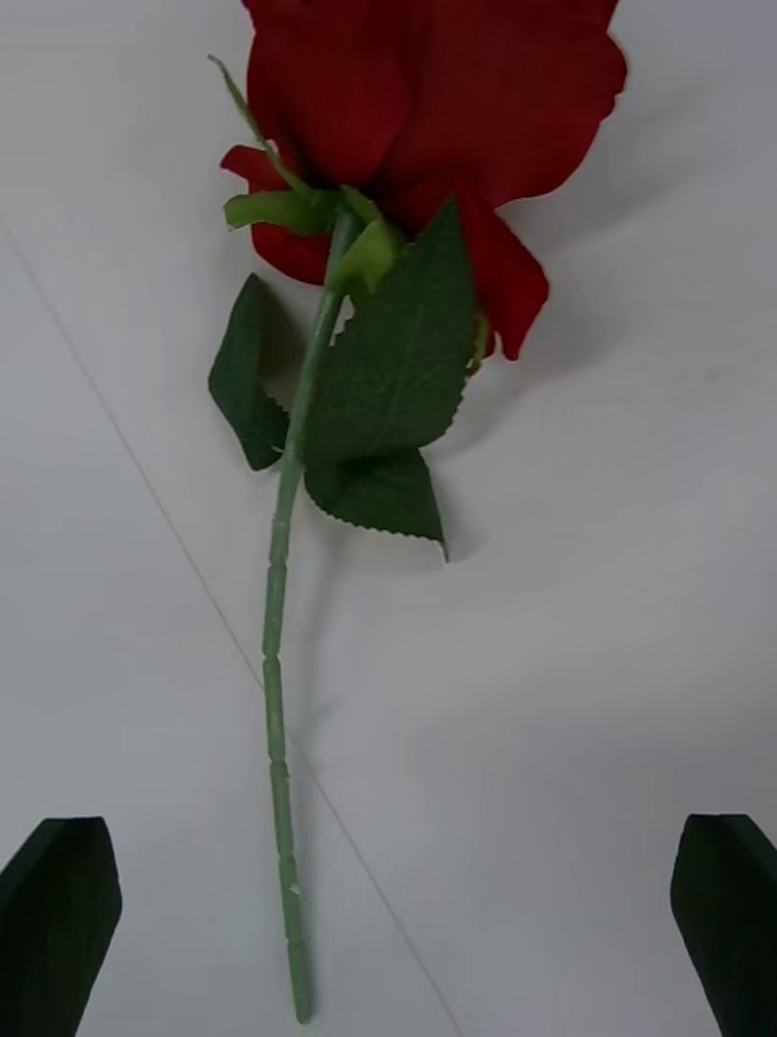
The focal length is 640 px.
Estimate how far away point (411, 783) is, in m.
0.195
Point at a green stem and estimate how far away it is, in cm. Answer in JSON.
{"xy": [347, 229], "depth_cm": 14.0}
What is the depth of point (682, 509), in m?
0.171
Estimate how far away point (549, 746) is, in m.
0.186
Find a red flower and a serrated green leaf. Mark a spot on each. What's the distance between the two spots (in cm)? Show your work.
Red flower: at (408, 109), depth ≈ 11.5 cm
Serrated green leaf: at (235, 386), depth ≈ 17.5 cm
Difference in the image plane ≈ 5.9 cm
Depth difference = 17.5 − 11.5 = 6.0 cm
Total distance = √(difference in the image plane² + depth difference²) = √(5.9² + 6.0²) = 8.4 cm
